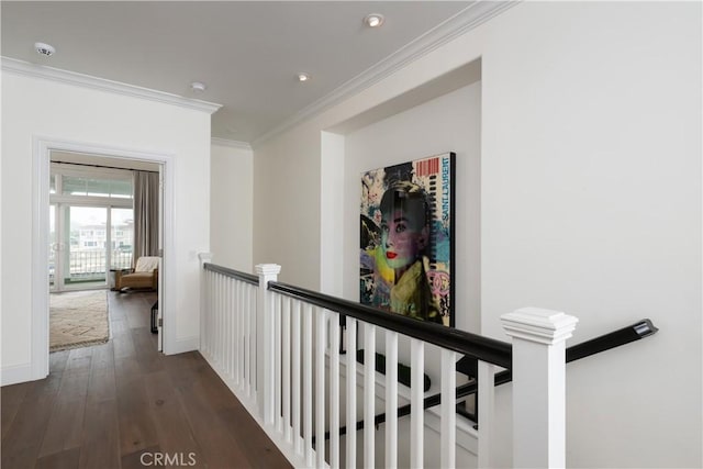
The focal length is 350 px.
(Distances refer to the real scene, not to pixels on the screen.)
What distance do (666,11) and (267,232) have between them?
4199 millimetres

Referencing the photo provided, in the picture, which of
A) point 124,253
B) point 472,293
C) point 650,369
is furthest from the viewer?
point 124,253

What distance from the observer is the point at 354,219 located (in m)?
3.62

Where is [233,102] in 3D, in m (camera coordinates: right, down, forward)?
(-1.20, -1.34, 3.59)

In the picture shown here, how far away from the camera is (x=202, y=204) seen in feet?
12.0

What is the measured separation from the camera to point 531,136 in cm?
191

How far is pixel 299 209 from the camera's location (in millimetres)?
4027

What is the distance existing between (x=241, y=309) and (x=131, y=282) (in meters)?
5.44

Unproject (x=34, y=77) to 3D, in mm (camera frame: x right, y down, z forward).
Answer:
(-2564, -1271, 2855)

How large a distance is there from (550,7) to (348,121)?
187 centimetres

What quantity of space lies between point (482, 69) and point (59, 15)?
2.64 metres

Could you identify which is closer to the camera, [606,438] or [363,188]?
[606,438]

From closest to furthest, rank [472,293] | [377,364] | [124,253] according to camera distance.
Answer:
[472,293], [377,364], [124,253]

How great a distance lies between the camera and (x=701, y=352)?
1356 mm

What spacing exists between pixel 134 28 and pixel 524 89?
2.47 m

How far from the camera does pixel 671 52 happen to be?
145cm

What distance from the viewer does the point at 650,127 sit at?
1.49 metres

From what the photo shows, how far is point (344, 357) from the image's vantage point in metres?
3.40

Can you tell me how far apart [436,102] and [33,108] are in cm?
325

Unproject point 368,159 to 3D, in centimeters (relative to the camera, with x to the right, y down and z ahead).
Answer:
(17, -74, 348)

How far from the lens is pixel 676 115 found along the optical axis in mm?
1430

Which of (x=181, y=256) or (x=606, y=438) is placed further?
(x=181, y=256)
